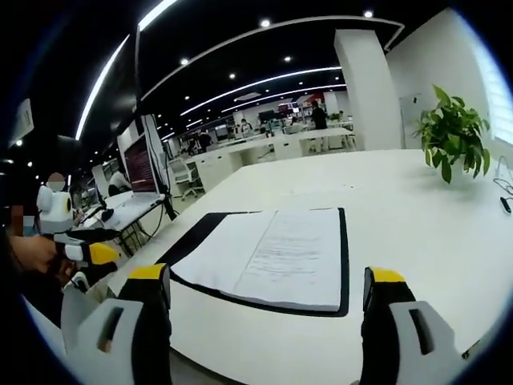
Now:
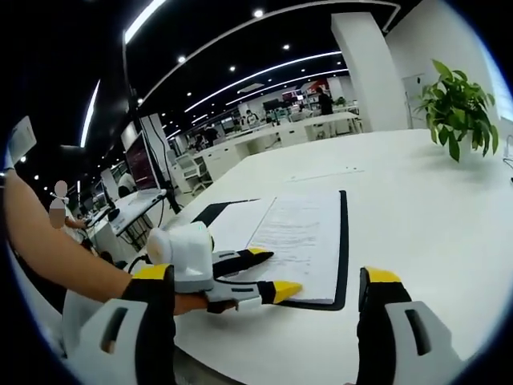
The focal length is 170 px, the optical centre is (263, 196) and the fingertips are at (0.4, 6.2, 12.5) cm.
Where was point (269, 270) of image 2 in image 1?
[276, 281]
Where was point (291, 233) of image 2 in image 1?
[295, 245]
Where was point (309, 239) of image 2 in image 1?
[312, 252]
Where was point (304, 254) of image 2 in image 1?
[309, 266]
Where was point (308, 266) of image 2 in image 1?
[313, 277]
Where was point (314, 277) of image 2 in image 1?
[319, 287]
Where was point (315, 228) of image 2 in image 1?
[318, 242]
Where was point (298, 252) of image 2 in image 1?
[303, 264]
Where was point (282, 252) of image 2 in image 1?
[287, 263]
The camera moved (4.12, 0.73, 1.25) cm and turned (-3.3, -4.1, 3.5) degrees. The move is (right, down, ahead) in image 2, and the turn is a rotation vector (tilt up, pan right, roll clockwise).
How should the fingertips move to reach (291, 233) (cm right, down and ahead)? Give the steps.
Match in image 1: (295, 245)
Lens distortion: small
With the camera's turn undone = (295, 245) rotated by (3.3, 4.1, -3.5) degrees = (310, 233)
Disparity in x = 310 - 291 = 19 px
Pixels from centre = 310 - 263 = 47 px
Depth = (focal length * move right - pixels from centre * move ahead) / disparity = (170 * 4.12 - 47 * 1.25) / 19 = (700.4 - 58.75) / 19 = 641.65 / 19 = 33.8 cm
Right of the camera ~ 5.8 cm
Down from the camera ~ 7.4 cm
Offset = (right, down, depth) - fingertips = (5.8, 7.4, 33.8) - (0.4, 6.2, 12.5) = (5.4, 1.2, 21.3) cm
If I closed now, would that point be between the fingertips? no
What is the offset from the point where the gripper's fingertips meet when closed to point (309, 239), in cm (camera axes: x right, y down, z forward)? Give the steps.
Match in image 1: (312, 252)
Lens distortion: too large to triangulate
Estimated depth ~ 30.0 cm
Right of the camera ~ 8.5 cm
Down from the camera ~ 7.9 cm
Offset = (right, down, depth) - fingertips = (8.5, 7.9, 30.0) - (0.4, 6.2, 12.5) = (8.1, 1.7, 17.5) cm
If I closed now, would that point be between the fingertips? no
